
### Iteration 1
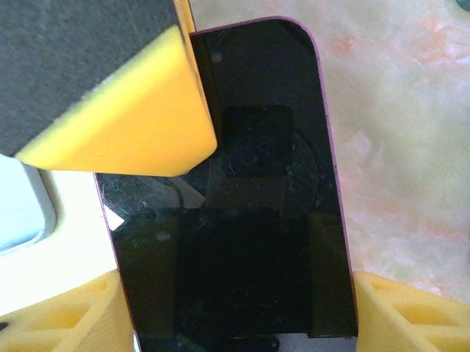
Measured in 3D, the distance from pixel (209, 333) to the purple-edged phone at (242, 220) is 3.6 centimeters.
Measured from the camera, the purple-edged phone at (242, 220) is 8.3 centimeters away.
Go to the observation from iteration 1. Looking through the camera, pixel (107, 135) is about 4.9 centimeters away.
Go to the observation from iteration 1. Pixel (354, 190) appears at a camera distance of 16.0 centimeters.

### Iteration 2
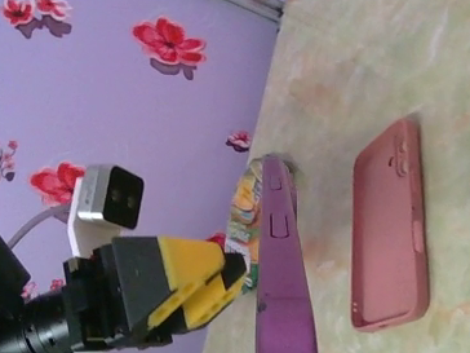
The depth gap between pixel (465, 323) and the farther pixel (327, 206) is 20.0 centimeters.

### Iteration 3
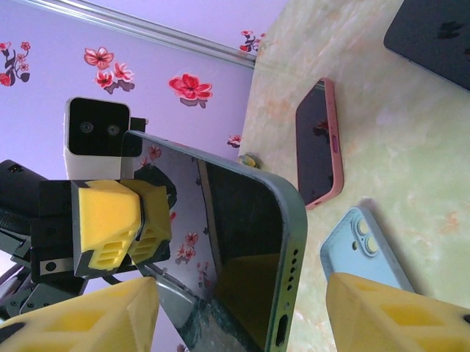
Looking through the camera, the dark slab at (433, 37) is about 19.8 centimeters away.
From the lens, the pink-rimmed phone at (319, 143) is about 31.8 centimeters away.
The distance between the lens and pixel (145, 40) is 75.2 centimeters.

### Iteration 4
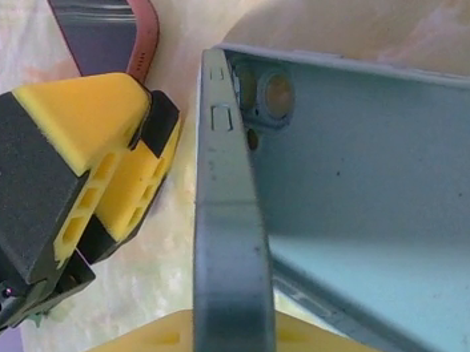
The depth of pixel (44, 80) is 39.1 centimeters.
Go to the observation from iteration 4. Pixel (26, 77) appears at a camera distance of 43.7 centimeters.
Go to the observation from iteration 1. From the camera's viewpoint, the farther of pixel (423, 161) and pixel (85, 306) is pixel (423, 161).
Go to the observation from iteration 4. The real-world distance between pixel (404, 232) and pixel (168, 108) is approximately 11.3 centimeters.
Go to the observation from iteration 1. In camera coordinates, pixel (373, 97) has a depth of 15.9 centimeters.
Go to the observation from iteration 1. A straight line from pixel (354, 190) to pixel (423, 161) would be 4.2 centimeters long.
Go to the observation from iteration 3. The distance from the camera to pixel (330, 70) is 34.6 centimeters.
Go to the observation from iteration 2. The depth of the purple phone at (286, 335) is 6.7 centimeters.
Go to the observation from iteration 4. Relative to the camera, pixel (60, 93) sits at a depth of 16.1 centimeters.
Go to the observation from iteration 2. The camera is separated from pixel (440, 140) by 33.5 centimeters.
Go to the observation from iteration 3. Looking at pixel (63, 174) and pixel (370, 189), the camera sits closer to pixel (370, 189).
